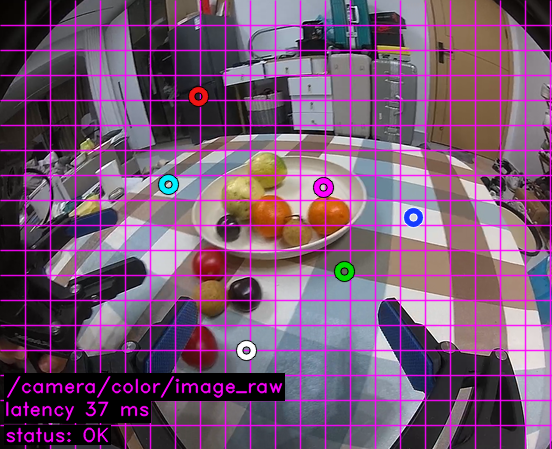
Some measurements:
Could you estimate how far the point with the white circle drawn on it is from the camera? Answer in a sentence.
The point with the white circle drawn on it has a depth from the camera of 15.1 cm.
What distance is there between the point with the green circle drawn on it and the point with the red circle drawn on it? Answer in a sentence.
Between the point with the green circle drawn on it and the point with the red circle drawn on it, the distance is 253.5 cm.
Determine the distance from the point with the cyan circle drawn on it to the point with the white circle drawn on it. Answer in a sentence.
As the crow flies, the point with the cyan circle drawn on it to the point with the white circle drawn on it is 39.2 cm.
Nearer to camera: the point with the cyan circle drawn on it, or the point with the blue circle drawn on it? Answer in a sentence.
Looking at the point with the cyan circle drawn on it and the point with the blue circle drawn on it, what sits nearer the lens is the point with the blue circle drawn on it.
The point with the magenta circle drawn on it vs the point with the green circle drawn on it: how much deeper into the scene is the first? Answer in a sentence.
The range offset of the point with the magenta circle drawn on it beyond the point with the green circle drawn on it is 11.0 cm.
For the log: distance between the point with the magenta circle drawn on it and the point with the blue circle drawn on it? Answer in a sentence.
The distance separating the point with the magenta circle drawn on it and the point with the blue circle drawn on it is roughly 13.3 cm.
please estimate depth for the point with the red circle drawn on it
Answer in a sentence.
From the lens, the point with the red circle drawn on it is about 204.1 cm away.
